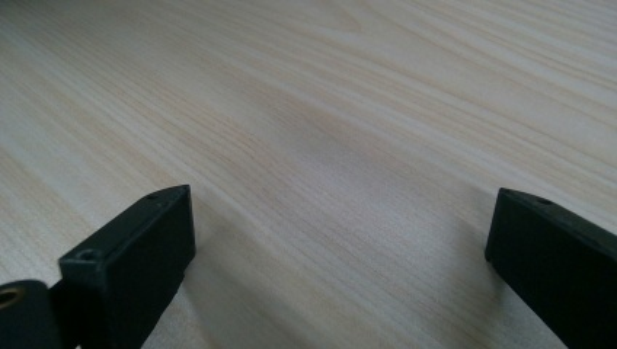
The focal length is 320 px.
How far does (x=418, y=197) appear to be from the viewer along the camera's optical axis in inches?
4.31

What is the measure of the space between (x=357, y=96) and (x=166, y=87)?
0.079 meters

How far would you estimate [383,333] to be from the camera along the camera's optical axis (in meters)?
0.090

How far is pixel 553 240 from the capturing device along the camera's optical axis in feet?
0.206

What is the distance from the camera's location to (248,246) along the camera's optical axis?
0.102 metres

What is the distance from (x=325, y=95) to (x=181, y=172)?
64 millimetres

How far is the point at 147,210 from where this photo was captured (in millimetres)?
67

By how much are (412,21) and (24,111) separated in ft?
0.568

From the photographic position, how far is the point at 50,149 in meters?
0.118

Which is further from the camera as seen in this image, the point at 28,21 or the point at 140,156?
the point at 28,21

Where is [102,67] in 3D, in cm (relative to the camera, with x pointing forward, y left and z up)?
(13.7, 9.0, 4.7)

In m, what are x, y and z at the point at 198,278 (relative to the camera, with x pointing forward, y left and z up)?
(0.097, 0.034, -0.032)

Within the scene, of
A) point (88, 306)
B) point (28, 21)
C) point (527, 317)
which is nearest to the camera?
point (88, 306)

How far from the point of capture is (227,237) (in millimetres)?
103

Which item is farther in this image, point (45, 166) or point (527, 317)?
point (45, 166)

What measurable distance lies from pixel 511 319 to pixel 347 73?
0.345 feet

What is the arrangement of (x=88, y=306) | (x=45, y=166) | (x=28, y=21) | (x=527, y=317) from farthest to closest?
(x=28, y=21) → (x=45, y=166) → (x=527, y=317) → (x=88, y=306)

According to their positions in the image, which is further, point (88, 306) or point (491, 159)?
point (491, 159)

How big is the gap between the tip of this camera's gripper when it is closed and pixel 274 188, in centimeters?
2.1

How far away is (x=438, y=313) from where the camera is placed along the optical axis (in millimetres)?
92

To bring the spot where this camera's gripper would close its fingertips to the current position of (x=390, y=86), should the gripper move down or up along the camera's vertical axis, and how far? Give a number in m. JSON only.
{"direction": "up", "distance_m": 0.043}

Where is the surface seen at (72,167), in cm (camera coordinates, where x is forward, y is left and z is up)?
(11.4, 8.6, 0.2)

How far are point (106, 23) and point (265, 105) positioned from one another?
9.4cm

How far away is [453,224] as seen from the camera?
0.344 feet

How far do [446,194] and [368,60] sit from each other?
68 mm

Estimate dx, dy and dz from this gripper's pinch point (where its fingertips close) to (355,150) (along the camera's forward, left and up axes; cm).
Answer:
(0.5, -0.9, 1.5)

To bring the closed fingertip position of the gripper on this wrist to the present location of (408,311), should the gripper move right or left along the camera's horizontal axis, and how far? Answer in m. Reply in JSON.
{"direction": "right", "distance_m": 0.021}
